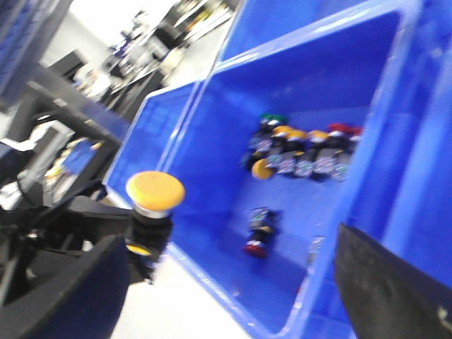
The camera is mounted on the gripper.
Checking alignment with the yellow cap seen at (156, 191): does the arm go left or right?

left

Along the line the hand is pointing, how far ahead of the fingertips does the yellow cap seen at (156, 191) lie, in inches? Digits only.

4.9

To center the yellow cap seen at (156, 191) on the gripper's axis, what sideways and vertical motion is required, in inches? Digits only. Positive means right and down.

-2.0, 1.4

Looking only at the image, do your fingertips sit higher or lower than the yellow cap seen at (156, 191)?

lower

